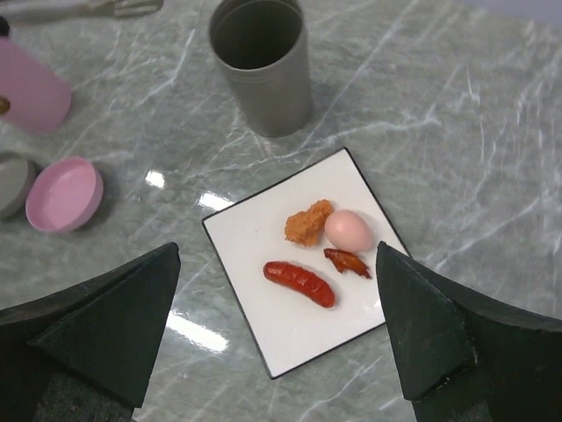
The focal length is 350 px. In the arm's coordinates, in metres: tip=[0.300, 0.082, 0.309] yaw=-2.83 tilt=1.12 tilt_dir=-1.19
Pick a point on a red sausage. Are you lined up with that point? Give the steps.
Red sausage: pixel (282, 272)
Where the gripper would land if it went straight down: (315, 279)
Gap right in the picture ~ -0.040 m
Gap up in the picture ~ 0.008 m
Picture right, in the arm's axes = (cos(yaw), sin(yaw)) = (cos(-2.83), sin(-2.83)) = (-0.952, -0.307)
Picture up, in the arm's axes = (-sin(yaw), cos(yaw)) = (0.307, -0.952)
Move = gap right * picture right + gap up * picture up = -0.040 * (-0.952, -0.307) + 0.008 * (0.307, -0.952) = (0.041, 0.005) m
Goal = tip + move = (0.300, 0.082) + (0.041, 0.005) = (0.341, 0.087) m
Length of the move = sqrt(0.041**2 + 0.005**2) = 0.041 m
Lined up (within 0.02 m)? 0.041 >= 0.02, so no
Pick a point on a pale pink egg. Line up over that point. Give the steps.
Pale pink egg: pixel (348, 232)
Where the gripper would land if it went straight down: (315, 279)
Gap right in the picture ~ 0.040 m
Gap up in the picture ~ 0.052 m
Picture right, in the arm's axes = (cos(yaw), sin(yaw)) = (cos(-2.83), sin(-2.83)) = (-0.952, -0.307)
Picture up, in the arm's axes = (-sin(yaw), cos(yaw)) = (0.307, -0.952)
Move = gap right * picture right + gap up * picture up = 0.040 * (-0.952, -0.307) + 0.052 * (0.307, -0.952) = (-0.022, -0.062) m
Goal = tip + move = (0.300, 0.082) + (-0.022, -0.062) = (0.278, 0.020) m
Length of the move = sqrt((-0.022)**2 + (-0.062)**2) = 0.066 m
Lined up already (within 0.02 m)? 0.066 >= 0.02, so no
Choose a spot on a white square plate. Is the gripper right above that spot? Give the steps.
White square plate: pixel (293, 330)
Where the gripper would land if it went straight down: (315, 279)
Gap right in the picture ~ -0.028 m
Gap up in the picture ~ -0.059 m
Picture right, in the arm's axes = (cos(yaw), sin(yaw)) = (cos(-2.83), sin(-2.83)) = (-0.952, -0.307)
Picture up, in the arm's axes = (-sin(yaw), cos(yaw)) = (0.307, -0.952)
Move = gap right * picture right + gap up * picture up = -0.028 * (-0.952, -0.307) + (-0.059) * (0.307, -0.952) = (0.009, 0.065) m
Goal = tip + move = (0.300, 0.082) + (0.009, 0.065) = (0.309, 0.147) m
Length of the move = sqrt(0.009**2 + 0.065**2) = 0.066 m
Lined up (within 0.02 m)? 0.066 >= 0.02, so no
